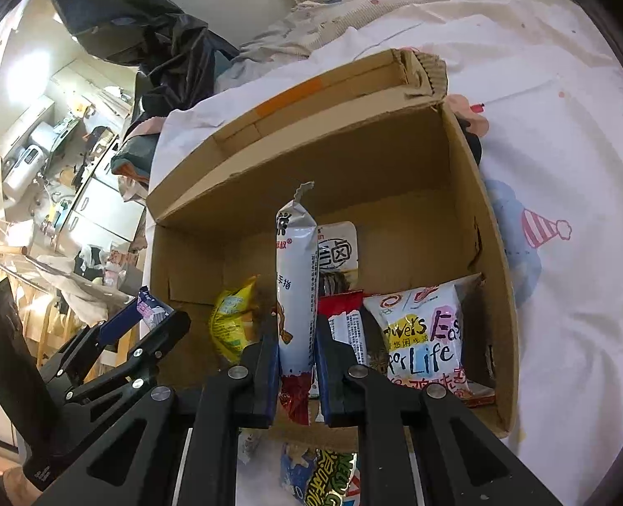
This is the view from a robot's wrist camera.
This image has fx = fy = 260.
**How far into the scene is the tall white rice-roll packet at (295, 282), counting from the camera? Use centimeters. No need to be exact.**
9 centimeters.

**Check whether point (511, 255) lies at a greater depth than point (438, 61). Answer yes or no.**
Yes.

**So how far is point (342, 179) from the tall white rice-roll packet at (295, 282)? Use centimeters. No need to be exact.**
13 centimeters.

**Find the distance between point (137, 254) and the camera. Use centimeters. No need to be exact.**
201 centimeters.

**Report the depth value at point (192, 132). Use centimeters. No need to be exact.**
51 centimeters.

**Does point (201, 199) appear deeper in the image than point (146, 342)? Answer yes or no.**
Yes.

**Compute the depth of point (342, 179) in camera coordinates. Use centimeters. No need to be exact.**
20 centimeters.

